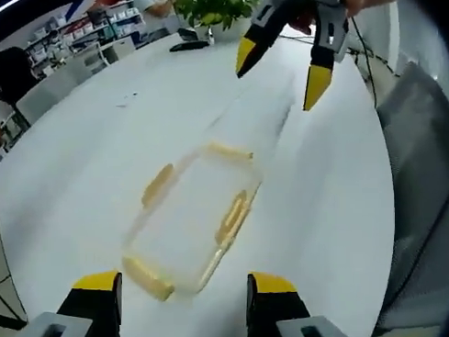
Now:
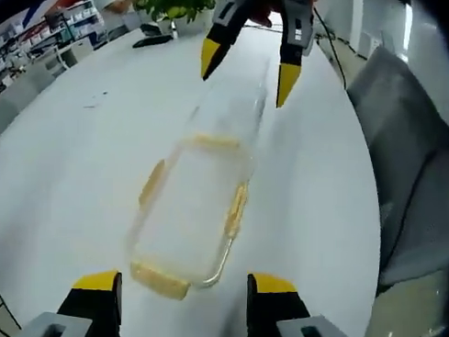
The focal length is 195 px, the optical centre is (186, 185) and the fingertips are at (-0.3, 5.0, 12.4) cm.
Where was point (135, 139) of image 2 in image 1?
[154, 141]
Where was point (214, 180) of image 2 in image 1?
[219, 189]
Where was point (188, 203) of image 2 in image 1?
[189, 208]
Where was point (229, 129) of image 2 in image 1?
[246, 139]
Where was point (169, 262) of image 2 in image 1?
[160, 263]
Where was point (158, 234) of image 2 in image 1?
[155, 235]
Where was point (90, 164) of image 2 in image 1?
[109, 162]
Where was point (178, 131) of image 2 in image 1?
[197, 138]
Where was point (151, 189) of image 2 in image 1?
[156, 191]
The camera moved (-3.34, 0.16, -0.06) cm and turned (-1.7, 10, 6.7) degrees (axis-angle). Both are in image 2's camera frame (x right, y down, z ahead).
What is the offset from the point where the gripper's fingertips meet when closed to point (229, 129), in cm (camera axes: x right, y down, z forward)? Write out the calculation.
Same point in image 1: (246, 139)
Lens distortion: small
Without the rotation = (246, 139) rotated by (1.7, -10, -6.7) degrees = (205, 130)
Parallax in x = 205 - 229 = -24 px
Pixels from centre = 205 - 186 = 19 px
Depth = (focal length * move right - pixels from centre * move ahead) / parallax = (195 * (-3.34) - 19 * (-0.06)) / (-24) = (-651.3 - (-1.14)) / (-24) = -650.16 / (-24) = 27.1 cm
Right of the camera ~ 6.3 cm
Down from the camera ~ -8.2 cm
Offset = (right, down, depth) - fingertips = (6.3, -8.2, 27.1) - (-0.3, 5.0, 12.4) = (6.6, -13.2, 14.7) cm
Would closing now pinch that exact spot? no
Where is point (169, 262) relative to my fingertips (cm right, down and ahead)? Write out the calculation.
Same point in image 1: (160, 263)
Lens distortion: small
Without the rotation = (160, 263) rotated by (1.7, -10, -6.7) degrees = (134, 264)
Parallax in x = 134 - 169 = -35 px
Pixels from centre = 134 - 186 = -52 px
Depth = (focal length * move right - pixels from centre * move ahead) / parallax = (195 * (-3.34) - (-52) * (-0.06)) / (-35) = (-651.3 - 3.12) / (-35) = -654.42 / (-35) = 18.7 cm
Right of the camera ~ -1.7 cm
Down from the camera ~ 7.9 cm
Offset = (right, down, depth) - fingertips = (-1.7, 7.9, 18.7) - (-0.3, 5.0, 12.4) = (-1.4, 2.9, 6.3) cm
Would closing now pinch that exact spot? no
